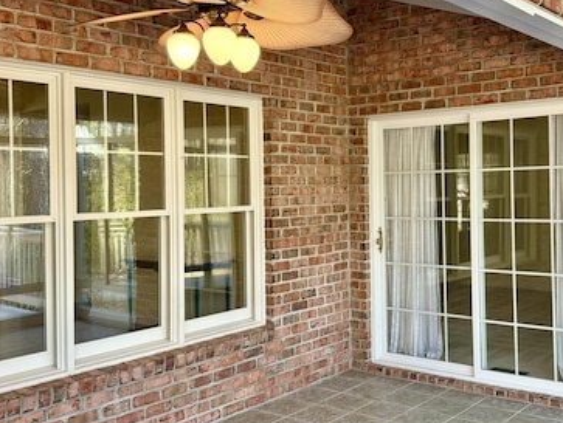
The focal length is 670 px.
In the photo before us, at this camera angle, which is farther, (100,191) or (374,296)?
(374,296)

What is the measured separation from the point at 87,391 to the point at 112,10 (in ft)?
7.62

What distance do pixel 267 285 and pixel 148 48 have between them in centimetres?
205

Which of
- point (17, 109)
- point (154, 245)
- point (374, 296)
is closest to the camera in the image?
point (17, 109)

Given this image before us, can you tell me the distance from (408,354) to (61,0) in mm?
3924

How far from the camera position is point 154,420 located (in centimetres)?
450

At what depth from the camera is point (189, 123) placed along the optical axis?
4840 millimetres

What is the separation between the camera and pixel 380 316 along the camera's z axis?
6024 mm

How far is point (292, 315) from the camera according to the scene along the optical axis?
5.56m

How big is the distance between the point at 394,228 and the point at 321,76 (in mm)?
1492

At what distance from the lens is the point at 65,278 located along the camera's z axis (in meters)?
4.11

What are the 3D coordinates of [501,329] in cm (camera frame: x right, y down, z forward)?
(177, 95, 527)

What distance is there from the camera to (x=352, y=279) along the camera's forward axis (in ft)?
20.0

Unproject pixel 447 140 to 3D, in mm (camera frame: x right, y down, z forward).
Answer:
(1402, -603, 5529)

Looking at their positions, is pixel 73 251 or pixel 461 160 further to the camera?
pixel 461 160

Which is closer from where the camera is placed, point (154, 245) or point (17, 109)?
point (17, 109)

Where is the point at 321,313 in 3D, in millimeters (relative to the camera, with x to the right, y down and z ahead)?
(356, 885, 5827)

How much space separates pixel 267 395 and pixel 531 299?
2.19 meters

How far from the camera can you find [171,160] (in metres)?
4.69

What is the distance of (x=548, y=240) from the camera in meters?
5.00

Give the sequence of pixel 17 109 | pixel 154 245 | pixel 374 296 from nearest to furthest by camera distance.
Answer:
pixel 17 109 < pixel 154 245 < pixel 374 296

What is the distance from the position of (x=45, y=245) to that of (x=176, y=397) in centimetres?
136

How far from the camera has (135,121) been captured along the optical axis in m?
4.51
